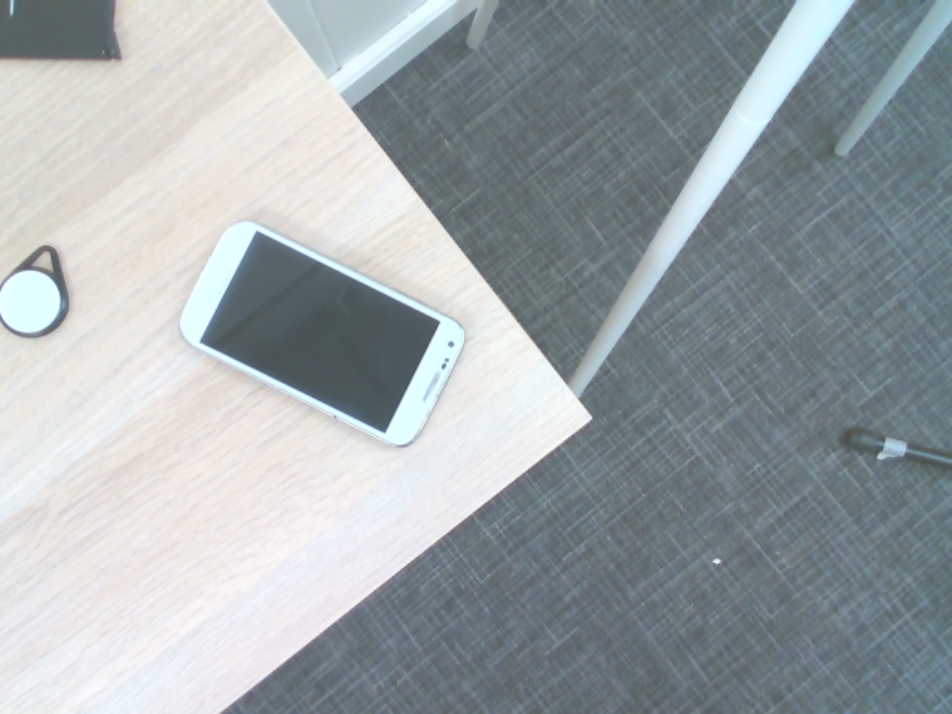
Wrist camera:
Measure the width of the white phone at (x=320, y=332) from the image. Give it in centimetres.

6.7 centimetres.

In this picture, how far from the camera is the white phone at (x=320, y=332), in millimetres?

434 millimetres.

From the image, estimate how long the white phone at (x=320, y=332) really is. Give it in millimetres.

128 millimetres.

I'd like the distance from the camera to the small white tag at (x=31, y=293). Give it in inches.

17.3 inches.

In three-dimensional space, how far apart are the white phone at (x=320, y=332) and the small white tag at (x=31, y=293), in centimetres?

14.1 centimetres.

